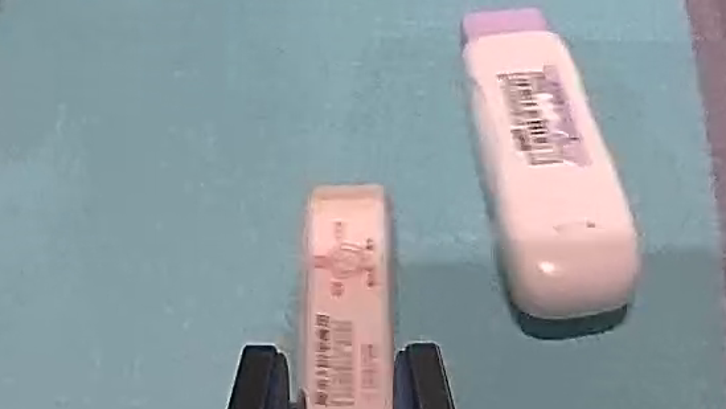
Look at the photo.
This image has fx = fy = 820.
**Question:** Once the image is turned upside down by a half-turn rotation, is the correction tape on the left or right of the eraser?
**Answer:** Left.

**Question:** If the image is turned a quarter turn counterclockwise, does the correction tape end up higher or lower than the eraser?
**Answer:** Higher.

